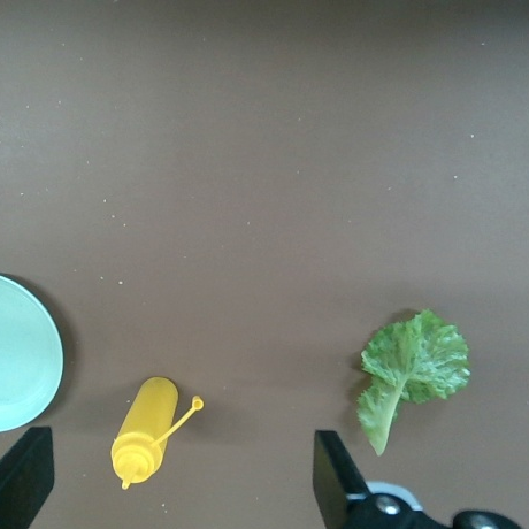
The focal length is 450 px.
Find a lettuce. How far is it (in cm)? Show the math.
Position in the image: (414, 359)
Edges: (358, 409), (456, 330)
Size in the image = √((456 - 358)² + (409 - 330)²) = 126 px
True size ≈ 14.6 cm
Distance from the camera = focal length × true size / size in the image = 450 × 14.6 / 126 = 52.1 cm
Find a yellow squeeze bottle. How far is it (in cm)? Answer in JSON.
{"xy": [138, 449], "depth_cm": 39.8}
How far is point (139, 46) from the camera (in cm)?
47.9
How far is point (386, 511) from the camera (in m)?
0.100
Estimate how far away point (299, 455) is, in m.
0.552
